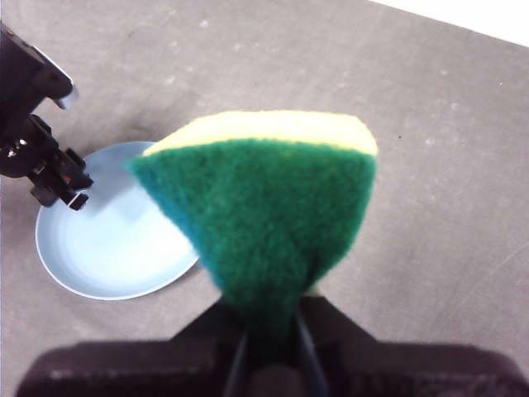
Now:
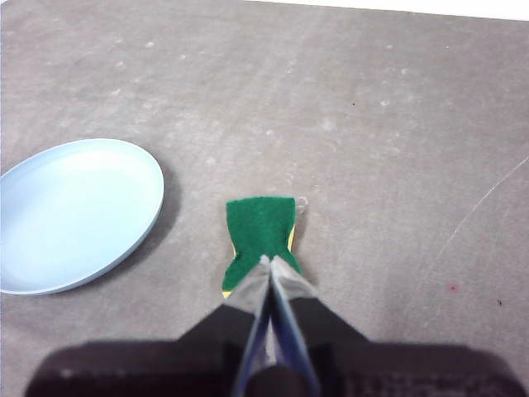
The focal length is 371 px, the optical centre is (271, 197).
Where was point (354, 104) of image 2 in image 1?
[400, 137]
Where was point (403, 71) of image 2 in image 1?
[453, 106]
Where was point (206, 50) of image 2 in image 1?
[260, 43]
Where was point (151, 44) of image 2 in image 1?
[205, 23]
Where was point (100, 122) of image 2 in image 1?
[155, 115]
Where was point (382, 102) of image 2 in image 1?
[427, 141]
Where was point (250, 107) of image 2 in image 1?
hidden
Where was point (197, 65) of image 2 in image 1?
[250, 61]
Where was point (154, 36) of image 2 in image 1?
[209, 14]
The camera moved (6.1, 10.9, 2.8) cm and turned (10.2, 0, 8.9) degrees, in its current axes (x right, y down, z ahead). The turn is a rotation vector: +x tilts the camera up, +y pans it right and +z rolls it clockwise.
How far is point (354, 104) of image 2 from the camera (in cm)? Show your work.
Same point in image 1: (400, 137)
Lens distortion: small
Without the rotation = (400, 137) rotated by (-10.2, 0, -8.9) degrees = (392, 184)
Disparity in y = 184 - 104 = 80 px
Pixels from centre = 184 - 197 = -13 px
Depth = (focal length * move down - pixels from centre * move ahead) / disparity = (371 * 10.9 - (-13) * 2.8) / 80 = (4043.9 - (-36.4)) / 80 = 4080.3 / 80 = 51.0 cm
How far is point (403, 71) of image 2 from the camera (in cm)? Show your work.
Same point in image 1: (453, 106)
Lens distortion: small
Without the rotation = (453, 106) rotated by (-10.2, 0, -8.9) degrees = (436, 148)
Disparity in y = 148 - 71 = 77 px
Pixels from centre = 148 - 197 = -49 px
Depth = (focal length * move down - pixels from centre * move ahead) / disparity = (371 * 10.9 - (-49) * 2.8) / 77 = (4043.9 - (-137.2)) / 77 = 4181.1 / 77 = 54.3 cm
